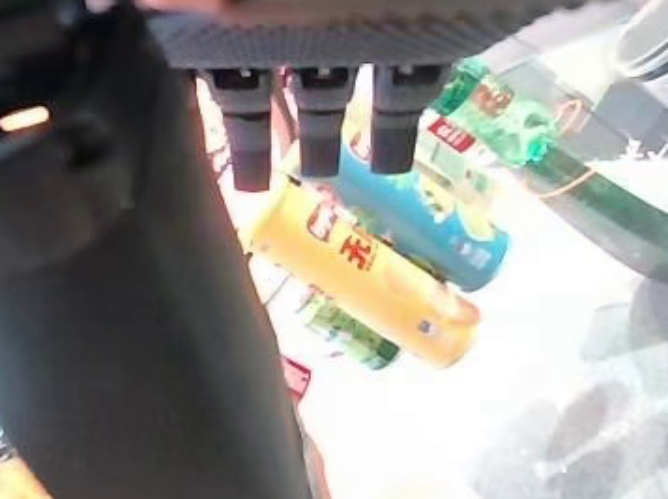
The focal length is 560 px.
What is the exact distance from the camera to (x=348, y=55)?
75 millimetres

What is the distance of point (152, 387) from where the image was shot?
2.81 inches

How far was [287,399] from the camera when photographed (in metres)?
0.096

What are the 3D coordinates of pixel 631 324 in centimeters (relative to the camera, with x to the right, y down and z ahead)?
(16.6, 4.1, 34.5)

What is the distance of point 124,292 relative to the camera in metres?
0.063

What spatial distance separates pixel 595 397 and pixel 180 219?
12.71 inches

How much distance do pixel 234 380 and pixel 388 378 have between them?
0.433 metres

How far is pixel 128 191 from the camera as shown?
5.8 centimetres

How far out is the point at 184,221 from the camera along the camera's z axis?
0.215 ft

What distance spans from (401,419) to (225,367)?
1.343 ft

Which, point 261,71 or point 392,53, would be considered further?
point 261,71

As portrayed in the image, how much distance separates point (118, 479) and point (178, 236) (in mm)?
38

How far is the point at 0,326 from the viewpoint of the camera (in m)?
0.061

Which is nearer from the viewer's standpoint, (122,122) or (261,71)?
(122,122)

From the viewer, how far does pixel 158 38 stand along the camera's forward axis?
0.207ft

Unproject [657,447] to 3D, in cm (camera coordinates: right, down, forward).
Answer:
(15.3, 9.4, 29.5)

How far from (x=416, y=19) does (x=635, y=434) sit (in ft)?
0.995

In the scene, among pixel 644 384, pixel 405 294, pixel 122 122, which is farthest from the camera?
pixel 405 294

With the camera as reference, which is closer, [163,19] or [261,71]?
[163,19]

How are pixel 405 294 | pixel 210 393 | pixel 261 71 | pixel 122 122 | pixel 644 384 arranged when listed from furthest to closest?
1. pixel 405 294
2. pixel 644 384
3. pixel 261 71
4. pixel 210 393
5. pixel 122 122

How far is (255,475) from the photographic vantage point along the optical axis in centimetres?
8.8

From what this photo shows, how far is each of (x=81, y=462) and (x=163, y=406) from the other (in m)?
0.014

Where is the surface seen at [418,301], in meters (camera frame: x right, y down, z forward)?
(0.060, 0.037, 0.426)
